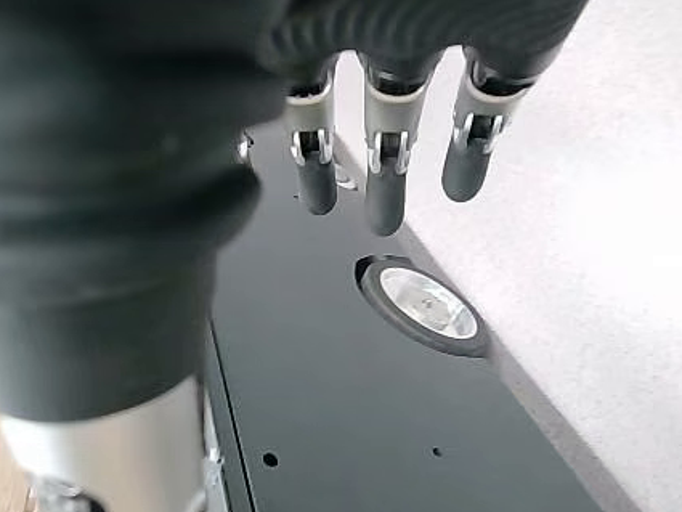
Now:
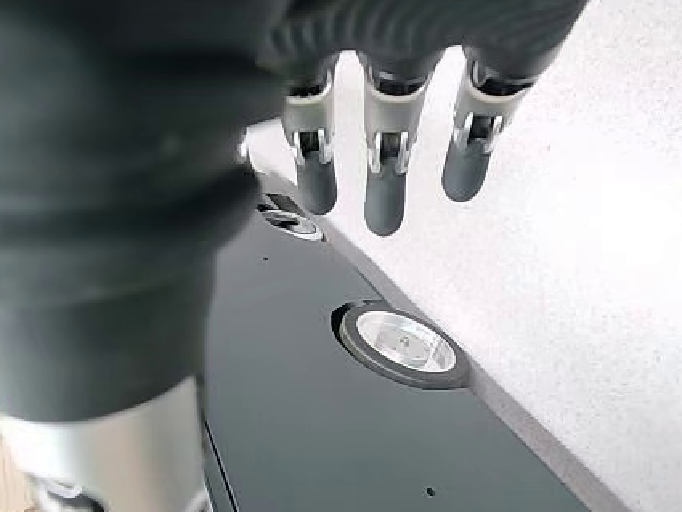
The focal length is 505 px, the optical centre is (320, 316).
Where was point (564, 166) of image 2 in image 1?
[632, 138]
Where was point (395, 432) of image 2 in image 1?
[407, 389]
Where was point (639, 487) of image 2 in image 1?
[650, 483]
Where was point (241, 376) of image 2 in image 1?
[257, 306]
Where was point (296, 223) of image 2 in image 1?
hidden
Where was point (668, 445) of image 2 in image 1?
out of view
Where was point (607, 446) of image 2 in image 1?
[623, 438]
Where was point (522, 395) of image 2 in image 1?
[540, 375]
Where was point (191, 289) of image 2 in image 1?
on the gripper
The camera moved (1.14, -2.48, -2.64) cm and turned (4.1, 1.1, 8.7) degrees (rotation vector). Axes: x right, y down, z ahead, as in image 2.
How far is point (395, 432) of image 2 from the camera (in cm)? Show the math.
In image 1: (407, 389)
Lens distortion: small
Corrected for the turn = (407, 389) rotated by (-4.1, -1.1, -8.7) degrees = (411, 412)
Parallax in y = 412 − 432 = -20 px
Pixels from centre = 412 − 316 = 96 px
Depth = (focal length × move down − pixels from centre × move ahead) ÷ parallax = (505 × (-2.48) − 96 × (-2.64)) ÷ (-20) = (-1252.4 − (-253.44)) ÷ (-20) = -998.96 ÷ (-20) = 49.9 cm
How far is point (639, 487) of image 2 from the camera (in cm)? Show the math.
In image 1: (650, 483)
Lens distortion: small
Corrected for the turn = (650, 483) rotated by (-4.1, -1.1, -8.7) degrees = (668, 469)
Parallax in x = 668 − 639 = 29 px
Pixels from centre = 668 − 320 = 348 px
Depth = (focal length × move right − pixels from centre × move ahead) ÷ parallax = (505 × 1.14 − 348 × (-2.64)) ÷ 29 = (575.7 − (-918.72)) ÷ 29 = 1494.42 ÷ 29 = 51.5 cm
